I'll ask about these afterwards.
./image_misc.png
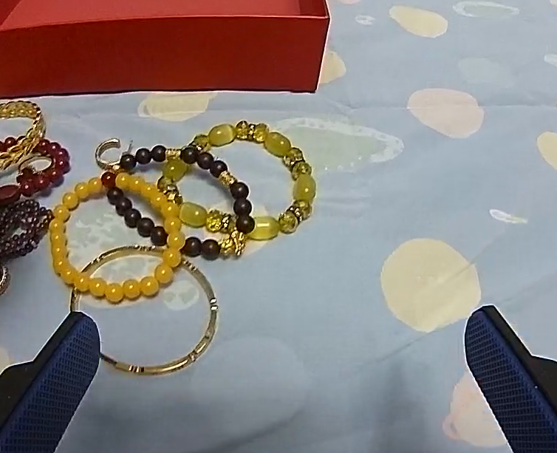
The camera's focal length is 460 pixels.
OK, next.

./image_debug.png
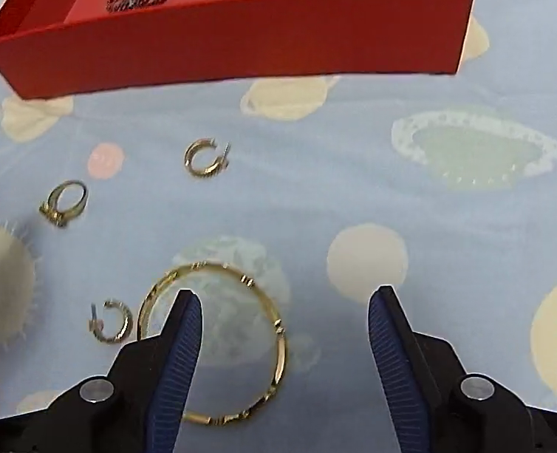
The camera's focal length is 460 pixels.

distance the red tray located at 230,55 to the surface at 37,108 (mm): 122
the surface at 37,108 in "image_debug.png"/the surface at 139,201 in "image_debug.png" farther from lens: surface at 37,108 in "image_debug.png"
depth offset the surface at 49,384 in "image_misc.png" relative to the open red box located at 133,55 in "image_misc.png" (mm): -137
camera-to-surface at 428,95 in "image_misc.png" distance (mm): 259
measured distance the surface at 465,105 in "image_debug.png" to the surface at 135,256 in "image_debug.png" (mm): 154
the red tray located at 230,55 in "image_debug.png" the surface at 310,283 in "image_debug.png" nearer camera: surface at 310,283 in "image_debug.png"
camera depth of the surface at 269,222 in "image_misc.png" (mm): 196
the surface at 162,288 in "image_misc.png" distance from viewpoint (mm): 182
